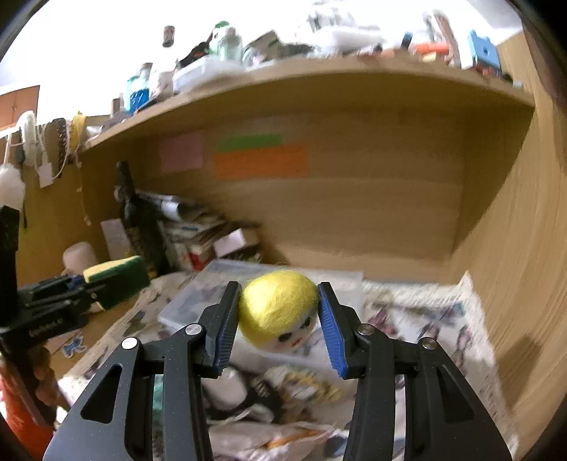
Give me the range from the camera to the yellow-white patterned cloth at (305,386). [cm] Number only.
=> 17.2
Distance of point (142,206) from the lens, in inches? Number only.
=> 14.4
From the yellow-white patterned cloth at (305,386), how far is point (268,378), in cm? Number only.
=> 4.3
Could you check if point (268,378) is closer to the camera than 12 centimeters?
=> no
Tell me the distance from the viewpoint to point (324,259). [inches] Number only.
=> 18.1
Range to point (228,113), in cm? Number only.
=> 30.9
